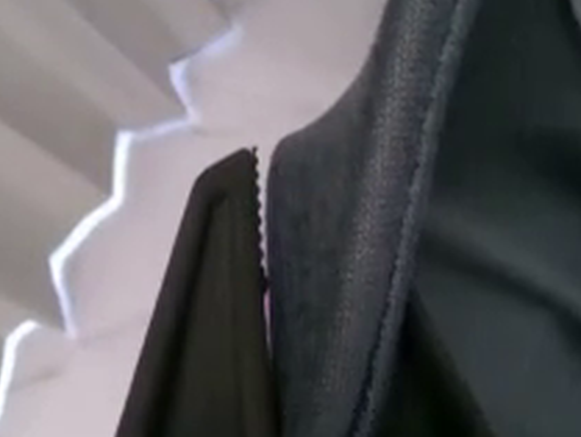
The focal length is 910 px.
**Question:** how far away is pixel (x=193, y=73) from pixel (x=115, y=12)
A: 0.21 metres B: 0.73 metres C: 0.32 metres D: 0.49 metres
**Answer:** A

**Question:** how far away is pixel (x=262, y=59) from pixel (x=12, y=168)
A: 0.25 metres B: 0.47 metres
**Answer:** B

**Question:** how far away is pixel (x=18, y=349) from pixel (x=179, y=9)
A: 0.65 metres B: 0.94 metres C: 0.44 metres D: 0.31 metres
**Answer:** A

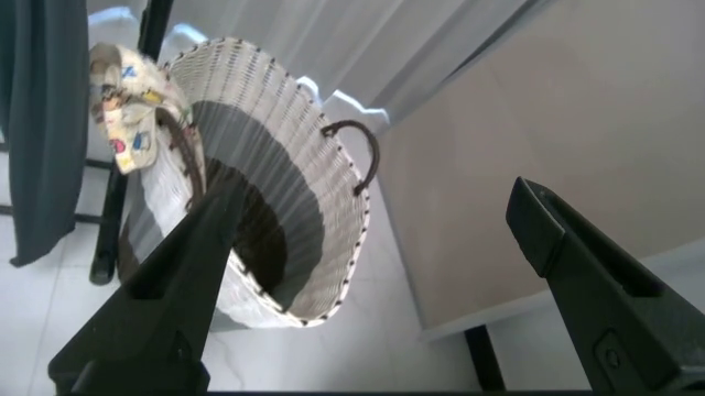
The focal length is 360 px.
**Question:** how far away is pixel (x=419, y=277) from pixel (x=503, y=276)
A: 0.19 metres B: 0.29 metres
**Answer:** B

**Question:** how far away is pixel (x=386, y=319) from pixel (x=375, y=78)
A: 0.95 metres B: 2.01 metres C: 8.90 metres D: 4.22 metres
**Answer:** A

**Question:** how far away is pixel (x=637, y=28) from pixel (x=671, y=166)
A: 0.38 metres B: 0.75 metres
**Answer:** A

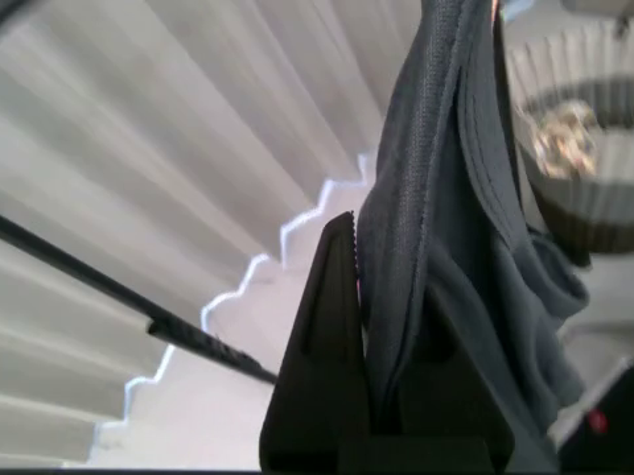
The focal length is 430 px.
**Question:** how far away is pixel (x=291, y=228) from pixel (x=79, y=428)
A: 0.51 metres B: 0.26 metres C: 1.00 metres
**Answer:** C

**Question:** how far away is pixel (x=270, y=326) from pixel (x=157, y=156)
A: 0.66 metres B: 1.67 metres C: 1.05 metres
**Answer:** A

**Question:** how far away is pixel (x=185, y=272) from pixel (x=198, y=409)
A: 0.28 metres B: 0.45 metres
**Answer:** B

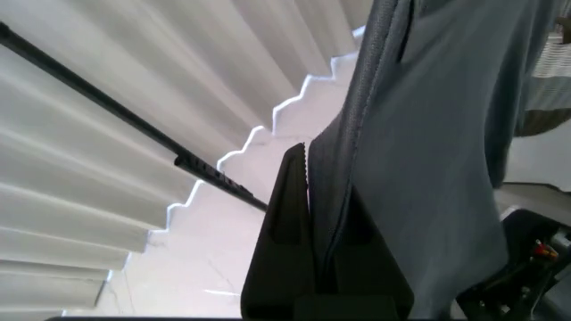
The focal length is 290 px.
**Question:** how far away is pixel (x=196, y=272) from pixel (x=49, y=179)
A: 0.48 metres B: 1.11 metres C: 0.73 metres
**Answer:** C

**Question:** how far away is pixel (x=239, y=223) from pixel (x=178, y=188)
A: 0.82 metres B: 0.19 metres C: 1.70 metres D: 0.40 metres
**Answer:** D

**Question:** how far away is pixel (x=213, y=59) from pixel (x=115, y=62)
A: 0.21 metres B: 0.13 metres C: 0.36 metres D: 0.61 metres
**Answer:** C

